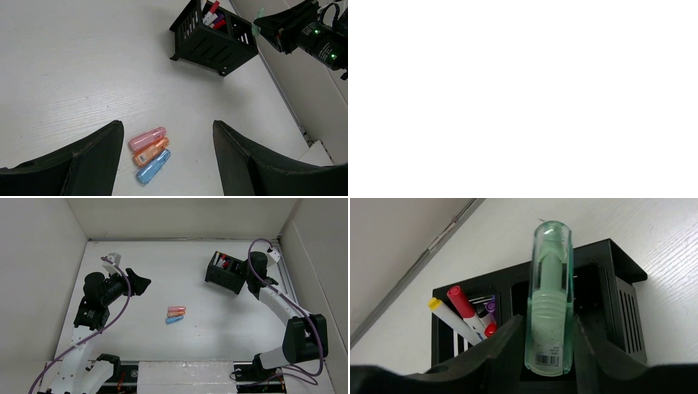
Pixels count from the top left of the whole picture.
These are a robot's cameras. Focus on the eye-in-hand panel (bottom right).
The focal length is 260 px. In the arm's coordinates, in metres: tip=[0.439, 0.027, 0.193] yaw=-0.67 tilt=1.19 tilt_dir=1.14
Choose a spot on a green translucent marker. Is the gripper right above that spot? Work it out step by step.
Green translucent marker: at (550, 278)
Spot straight below the gripper: (548, 319)
Gap right in the image ≈ 0.009 m
Gap up in the image ≈ 0.020 m
Image right, in the arm's axes = (cos(yaw), sin(yaw)) = (cos(-0.67), sin(-0.67)) = (0.784, -0.621)
Image up, in the arm's axes = (-sin(yaw), cos(yaw)) = (0.621, 0.784)
Move = gap right × image right + gap up × image up = 0.009 × (0.784, -0.621) + 0.020 × (0.621, 0.784) = (0.019, 0.010) m
Target = tip + move = (0.439, 0.027) + (0.019, 0.010) = (0.458, 0.037) m
Distance to move = √(0.019² + 0.010²) = 0.021 m
Lined up (within 0.02 m)? 0.021 ≥ 0.02, so no
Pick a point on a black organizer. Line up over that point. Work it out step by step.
Black organizer: at (622, 303)
Spot straight below the gripper: (548, 319)
Gap right in the image ≈ 0.027 m
Gap up in the image ≈ 0.014 m
Image right, in the arm's axes = (cos(yaw), sin(yaw)) = (cos(-0.67), sin(-0.67)) = (0.784, -0.621)
Image up, in the arm's axes = (-sin(yaw), cos(yaw)) = (0.621, 0.784)
Move = gap right × image right + gap up × image up = 0.027 × (0.784, -0.621) + 0.014 × (0.621, 0.784) = (0.030, -0.006) m
Target = tip + move = (0.439, 0.027) + (0.030, -0.006) = (0.469, 0.021) m
Distance to move = √(0.030² + (-0.006)²) = 0.031 m
Already lined up (within 0.02 m)? 0.031 ≥ 0.02, so no
